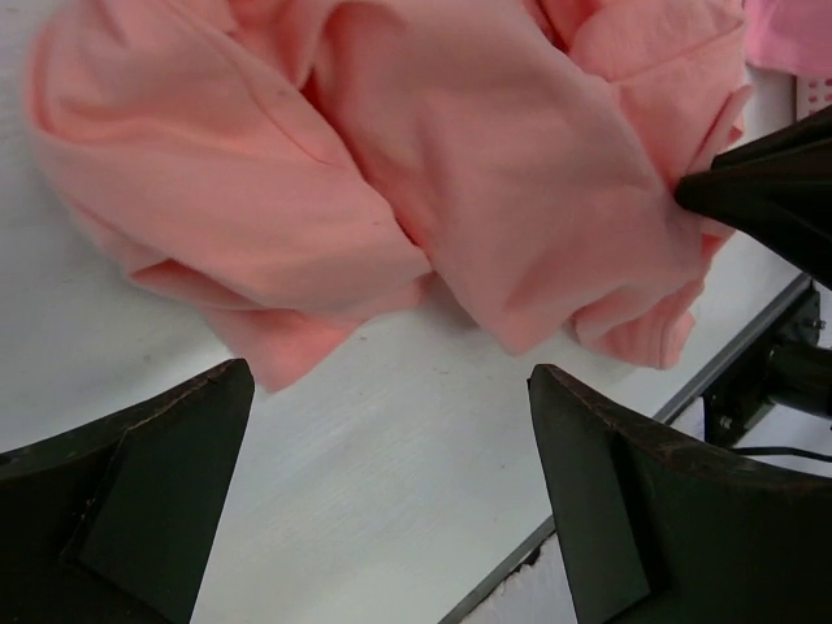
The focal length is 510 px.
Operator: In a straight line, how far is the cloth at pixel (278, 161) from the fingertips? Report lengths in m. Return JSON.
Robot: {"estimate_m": 0.073}
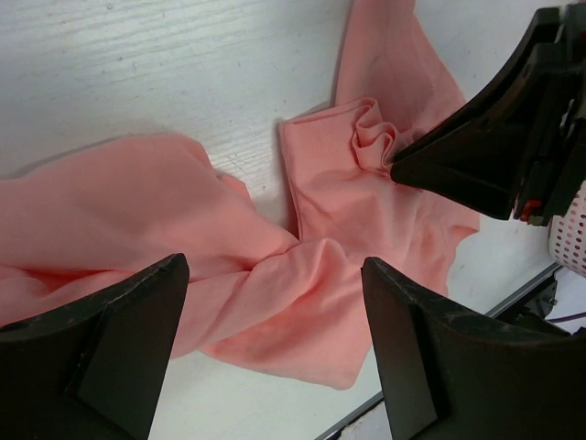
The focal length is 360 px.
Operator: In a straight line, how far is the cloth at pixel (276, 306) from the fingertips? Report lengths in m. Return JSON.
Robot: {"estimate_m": 0.062}
